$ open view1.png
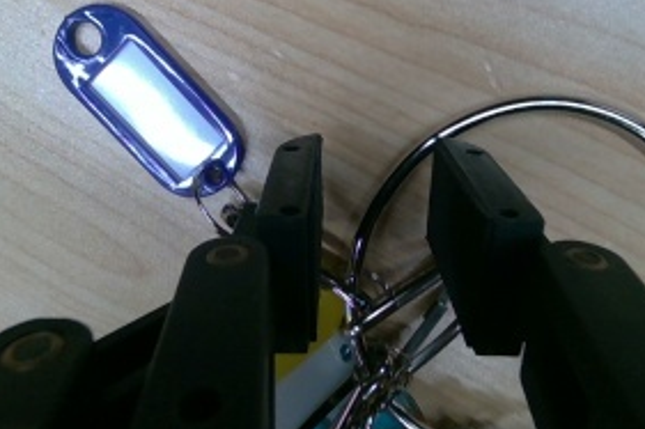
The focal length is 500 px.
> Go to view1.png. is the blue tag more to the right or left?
left
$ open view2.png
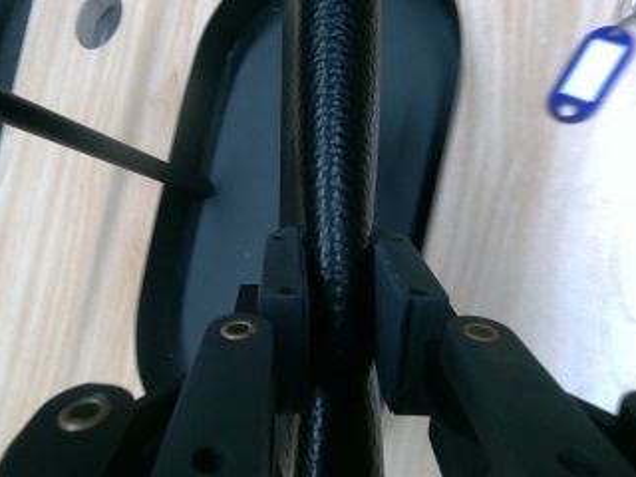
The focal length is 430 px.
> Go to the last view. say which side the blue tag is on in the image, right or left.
right
